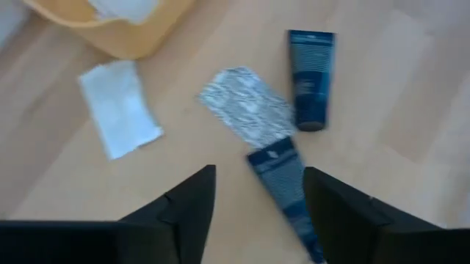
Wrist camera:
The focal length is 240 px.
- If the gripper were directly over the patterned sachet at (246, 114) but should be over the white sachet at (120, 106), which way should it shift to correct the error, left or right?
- Left
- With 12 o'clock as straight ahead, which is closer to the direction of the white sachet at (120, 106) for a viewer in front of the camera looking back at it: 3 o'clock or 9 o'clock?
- 3 o'clock
